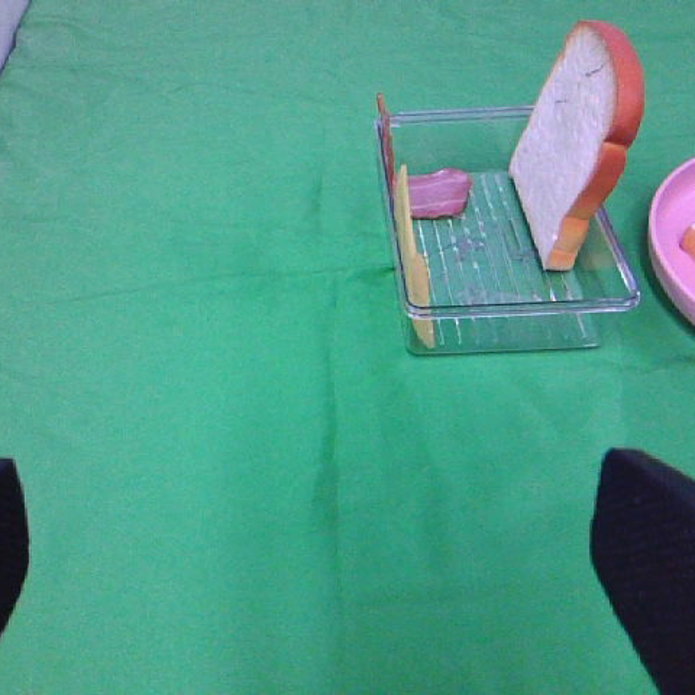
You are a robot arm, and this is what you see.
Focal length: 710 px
[request] In the image from the wrist camera, what shift lines the gripper up on the bread at (569, 152)?
[reply] right by 16.7 centimeters, then up by 0.9 centimeters
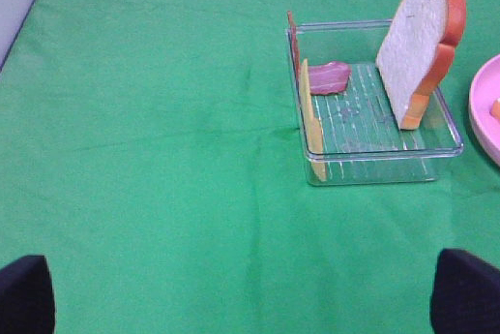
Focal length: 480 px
[request] In the image from the wrist camera, what shift lines the gripper up on the bread at (416, 50)?
[reply] right by 16.7 centimeters, then up by 0.9 centimeters
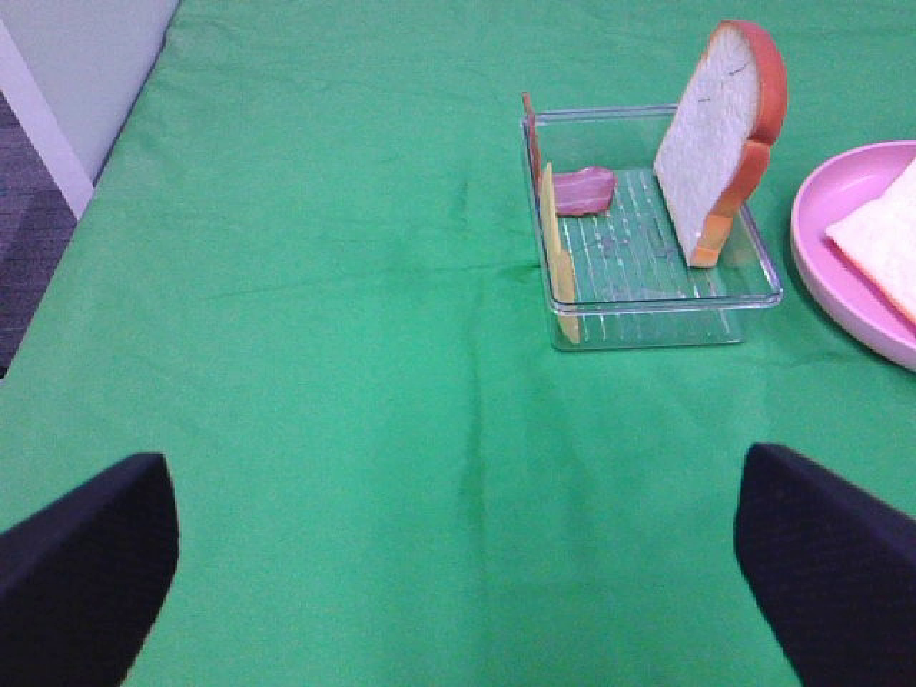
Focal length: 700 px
[request] In the image from the wrist camera, what shift lines the gripper up on the bread at (713, 150)?
[reply] right by 16.7 centimeters, then up by 0.9 centimeters
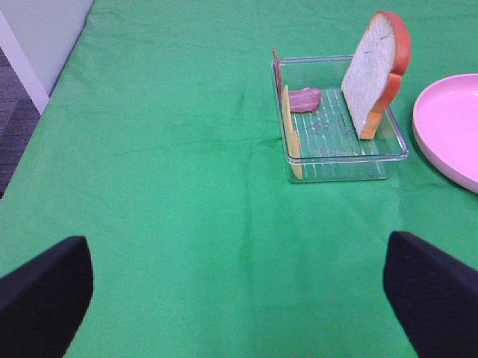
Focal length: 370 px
[request] In the image from the wrist camera, what shift lines the gripper up on the bread at (372, 78)?
[reply] right by 16.7 centimeters, then up by 0.9 centimeters
